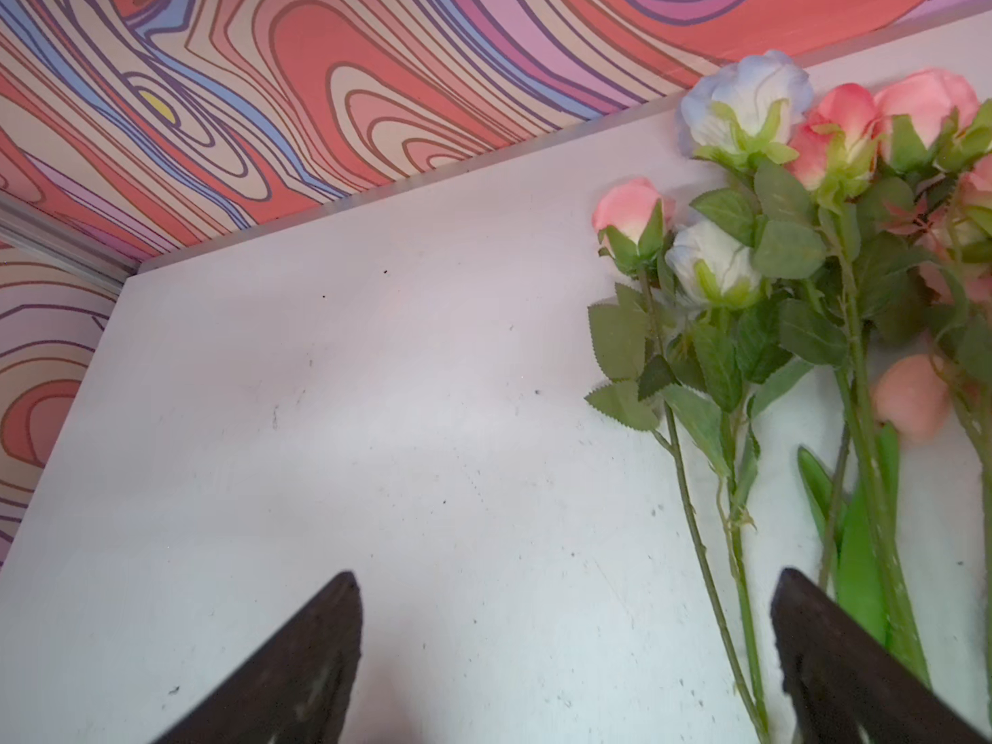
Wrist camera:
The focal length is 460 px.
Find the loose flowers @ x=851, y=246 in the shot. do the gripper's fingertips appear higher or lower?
Lower.
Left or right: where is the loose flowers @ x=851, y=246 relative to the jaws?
Right.
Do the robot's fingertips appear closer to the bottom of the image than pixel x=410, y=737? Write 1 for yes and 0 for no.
0.
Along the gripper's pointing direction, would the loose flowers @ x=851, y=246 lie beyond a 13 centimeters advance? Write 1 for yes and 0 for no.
1
